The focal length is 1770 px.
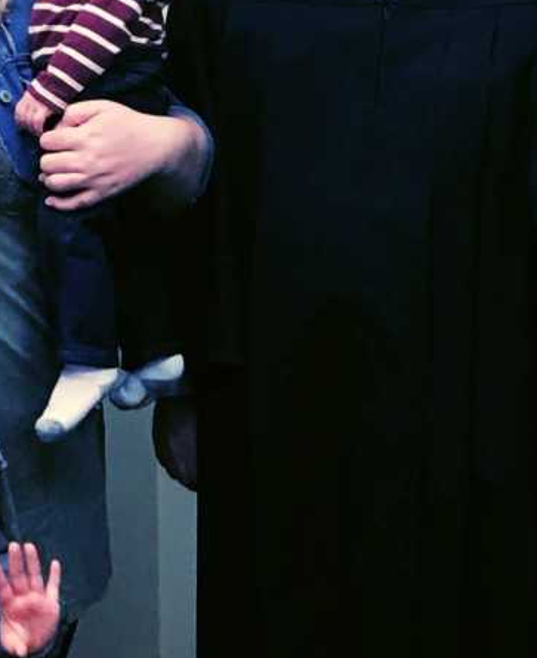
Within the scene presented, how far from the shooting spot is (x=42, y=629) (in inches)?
73.3

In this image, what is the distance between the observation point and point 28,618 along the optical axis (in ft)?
6.08

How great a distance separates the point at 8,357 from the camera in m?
2.11

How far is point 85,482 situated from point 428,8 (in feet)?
2.44

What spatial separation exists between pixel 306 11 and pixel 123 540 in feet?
3.73

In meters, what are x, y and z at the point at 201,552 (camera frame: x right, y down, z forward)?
(-0.09, 0.31, 2.49)

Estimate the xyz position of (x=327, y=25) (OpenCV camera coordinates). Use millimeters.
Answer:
(77, -393, 2288)

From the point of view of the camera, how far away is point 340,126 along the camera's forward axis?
2.26 meters

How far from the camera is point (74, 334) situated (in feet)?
6.91

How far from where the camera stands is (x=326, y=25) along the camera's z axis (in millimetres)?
2288

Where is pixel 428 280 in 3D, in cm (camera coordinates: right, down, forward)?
(20, -6, 223)

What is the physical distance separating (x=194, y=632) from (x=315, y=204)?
1125mm

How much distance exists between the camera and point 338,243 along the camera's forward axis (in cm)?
226

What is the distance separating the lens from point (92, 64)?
6.69 ft

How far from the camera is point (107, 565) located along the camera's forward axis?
7.53 feet

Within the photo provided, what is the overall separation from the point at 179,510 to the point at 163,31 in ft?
3.79
